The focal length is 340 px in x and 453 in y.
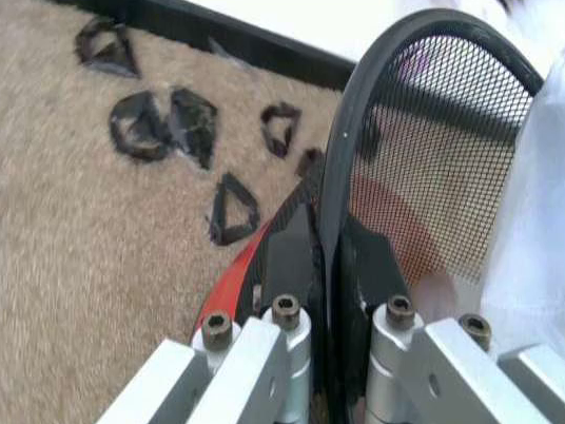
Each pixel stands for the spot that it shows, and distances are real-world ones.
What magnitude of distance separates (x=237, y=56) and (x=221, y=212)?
15.6cm

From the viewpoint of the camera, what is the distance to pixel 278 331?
78 mm

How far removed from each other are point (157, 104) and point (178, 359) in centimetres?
36.5

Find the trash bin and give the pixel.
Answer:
[442,129]

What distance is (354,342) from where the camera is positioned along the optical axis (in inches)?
3.77

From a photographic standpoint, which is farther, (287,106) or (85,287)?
(287,106)

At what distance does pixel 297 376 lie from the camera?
8.7 centimetres

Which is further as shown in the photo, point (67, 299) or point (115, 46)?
point (115, 46)

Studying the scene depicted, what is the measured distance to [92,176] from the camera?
359 mm

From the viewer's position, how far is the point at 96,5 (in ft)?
1.250

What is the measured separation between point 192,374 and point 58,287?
31.8 cm

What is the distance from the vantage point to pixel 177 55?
42.2cm

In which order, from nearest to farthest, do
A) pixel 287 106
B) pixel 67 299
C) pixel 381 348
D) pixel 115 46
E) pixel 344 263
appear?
1. pixel 381 348
2. pixel 344 263
3. pixel 67 299
4. pixel 115 46
5. pixel 287 106

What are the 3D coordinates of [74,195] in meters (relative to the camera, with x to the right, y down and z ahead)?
(-0.209, -0.012, 0.349)

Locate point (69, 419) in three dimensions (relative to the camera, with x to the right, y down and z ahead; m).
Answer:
(-0.194, 0.141, 0.310)

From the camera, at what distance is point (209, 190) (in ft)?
1.339

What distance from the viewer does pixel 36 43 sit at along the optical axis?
36.2cm

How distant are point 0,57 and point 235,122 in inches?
9.40
